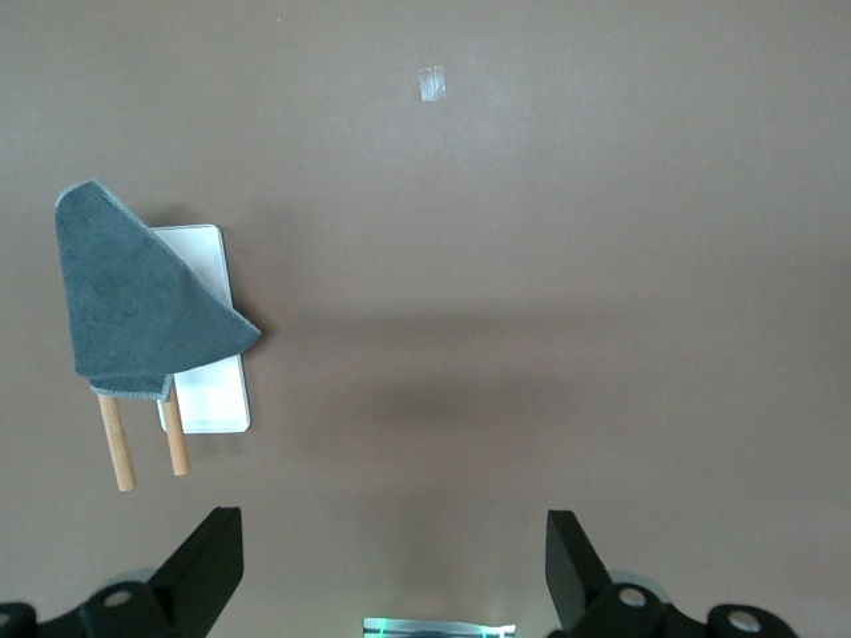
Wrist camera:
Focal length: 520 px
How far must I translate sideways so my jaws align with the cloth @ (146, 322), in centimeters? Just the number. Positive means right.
-24.2
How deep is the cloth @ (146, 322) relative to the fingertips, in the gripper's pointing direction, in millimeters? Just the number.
297
